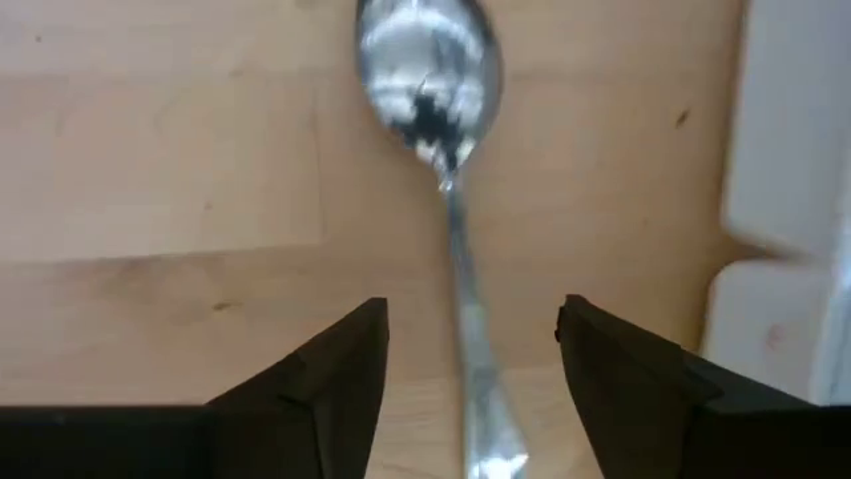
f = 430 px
the spoon near column 462, row 262 offset from the jaw tips along pointing direction (millimetres): 32
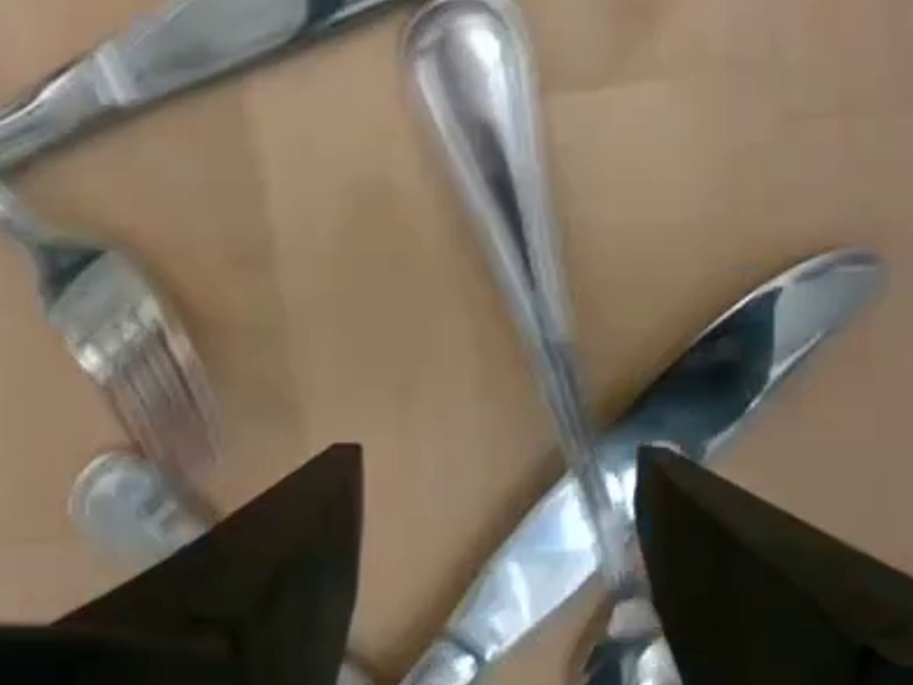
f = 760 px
the crossed knife near column 685, row 422 offset from the jaw tips along pointing direction (millimetres): 29
